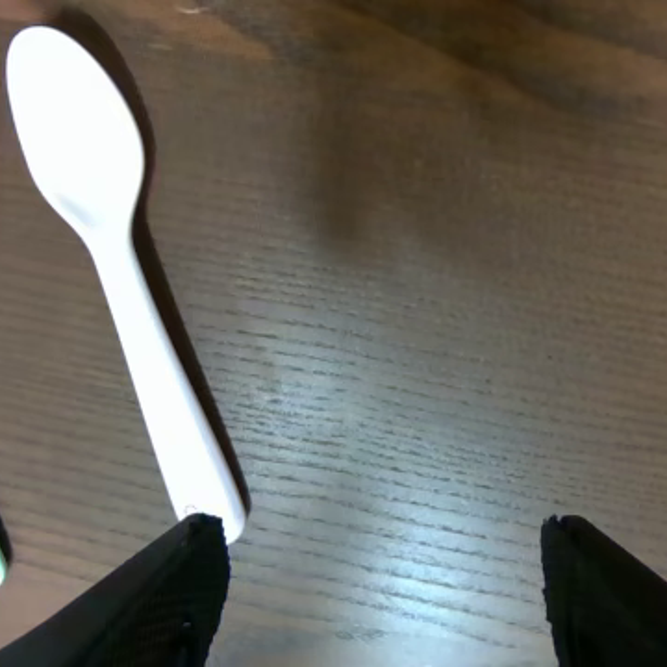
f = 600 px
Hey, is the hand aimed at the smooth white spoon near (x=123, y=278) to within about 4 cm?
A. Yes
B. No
B

